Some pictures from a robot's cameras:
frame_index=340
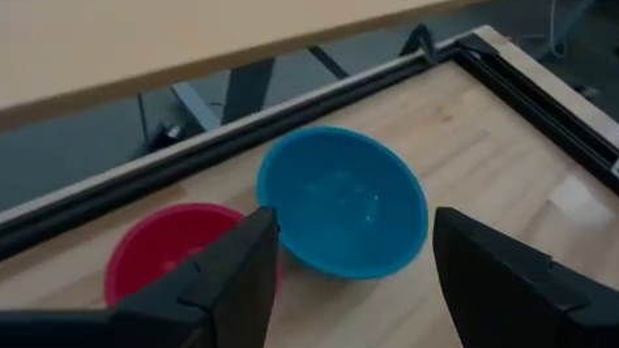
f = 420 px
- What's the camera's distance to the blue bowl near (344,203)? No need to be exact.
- Close to 43 cm.
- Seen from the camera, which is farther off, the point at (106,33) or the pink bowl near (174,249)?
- My answer is the point at (106,33).
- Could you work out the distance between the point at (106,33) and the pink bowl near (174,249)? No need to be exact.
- About 27 cm.
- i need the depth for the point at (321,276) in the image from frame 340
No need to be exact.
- Depth: 39 cm.
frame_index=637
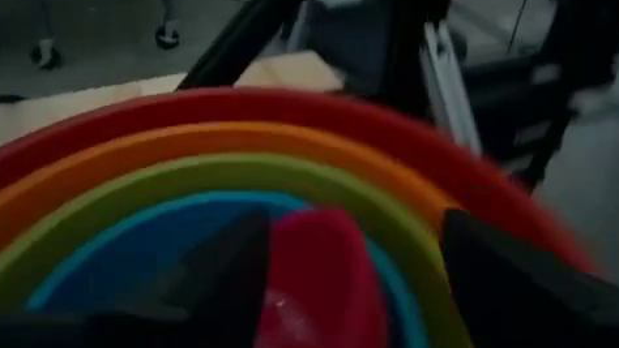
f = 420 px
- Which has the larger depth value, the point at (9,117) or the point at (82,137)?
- The point at (9,117) is further away.
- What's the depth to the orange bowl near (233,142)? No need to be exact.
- The depth is 24 cm.
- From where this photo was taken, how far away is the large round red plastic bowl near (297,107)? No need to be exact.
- Looks like 25 cm.
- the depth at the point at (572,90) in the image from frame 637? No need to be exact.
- About 41 cm.
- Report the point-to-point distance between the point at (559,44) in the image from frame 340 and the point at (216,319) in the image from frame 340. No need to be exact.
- 280 cm or so.
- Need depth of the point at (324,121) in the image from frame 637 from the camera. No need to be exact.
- 24 cm, roughly.
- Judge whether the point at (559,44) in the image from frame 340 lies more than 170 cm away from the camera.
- Yes
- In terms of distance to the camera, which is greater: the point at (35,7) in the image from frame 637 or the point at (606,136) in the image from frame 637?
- My answer is the point at (35,7) in the image from frame 637.
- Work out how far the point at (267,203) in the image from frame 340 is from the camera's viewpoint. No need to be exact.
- Roughly 35 cm.
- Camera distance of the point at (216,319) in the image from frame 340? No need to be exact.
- Maybe 6 cm.
